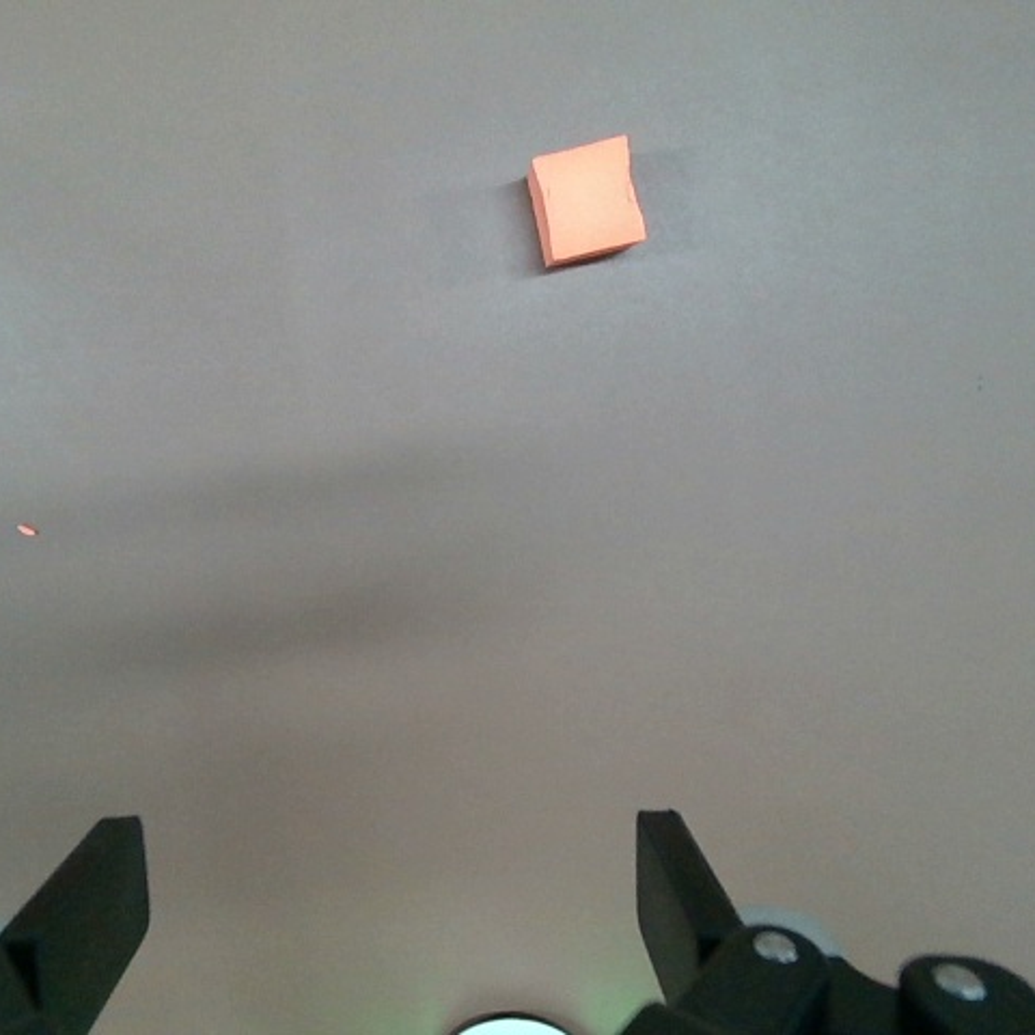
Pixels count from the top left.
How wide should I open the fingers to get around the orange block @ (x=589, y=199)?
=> 6.5 cm
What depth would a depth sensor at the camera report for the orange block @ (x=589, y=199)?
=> 52.7 cm
